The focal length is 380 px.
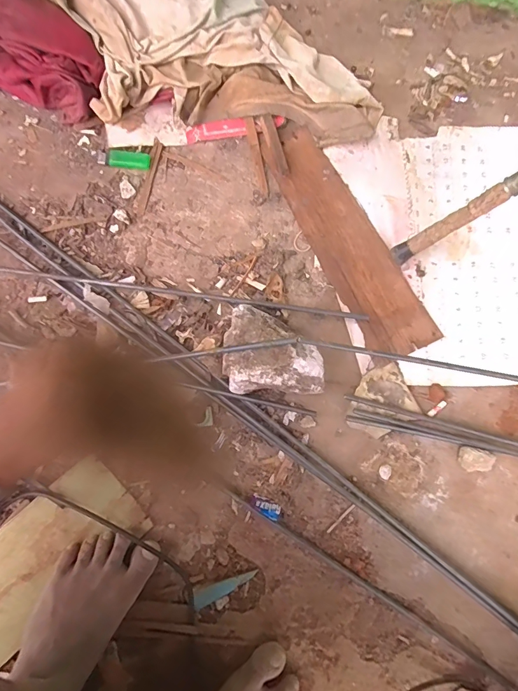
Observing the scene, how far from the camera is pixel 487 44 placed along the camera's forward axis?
2.251 feet

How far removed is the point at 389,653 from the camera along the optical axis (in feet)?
1.564

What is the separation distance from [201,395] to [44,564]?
286mm

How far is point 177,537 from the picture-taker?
504mm

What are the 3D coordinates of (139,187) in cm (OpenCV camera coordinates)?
(-19.0, -25.0, 60.8)

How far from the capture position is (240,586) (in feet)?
1.629

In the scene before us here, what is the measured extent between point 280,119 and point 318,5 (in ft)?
0.906

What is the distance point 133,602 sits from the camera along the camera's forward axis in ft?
1.558

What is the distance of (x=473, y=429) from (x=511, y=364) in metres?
0.105

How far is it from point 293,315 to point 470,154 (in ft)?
1.329

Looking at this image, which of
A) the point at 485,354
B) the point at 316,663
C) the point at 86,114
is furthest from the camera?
the point at 86,114

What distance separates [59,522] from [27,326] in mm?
270

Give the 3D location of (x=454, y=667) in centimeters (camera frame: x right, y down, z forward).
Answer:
(24.0, 39.5, 47.1)

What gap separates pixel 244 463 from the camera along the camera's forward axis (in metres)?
0.524

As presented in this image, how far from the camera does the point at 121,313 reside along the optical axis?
546 mm

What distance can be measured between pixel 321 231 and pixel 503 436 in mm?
393

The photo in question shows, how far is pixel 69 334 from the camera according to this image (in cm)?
54.4

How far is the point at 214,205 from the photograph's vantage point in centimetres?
60.6

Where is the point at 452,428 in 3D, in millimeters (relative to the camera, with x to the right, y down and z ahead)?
(269, 116, 536)

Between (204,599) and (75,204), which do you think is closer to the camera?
(204,599)

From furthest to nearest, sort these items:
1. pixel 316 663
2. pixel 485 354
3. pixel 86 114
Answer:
1. pixel 86 114
2. pixel 485 354
3. pixel 316 663

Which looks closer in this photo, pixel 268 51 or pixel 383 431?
pixel 383 431

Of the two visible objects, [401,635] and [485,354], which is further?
[485,354]
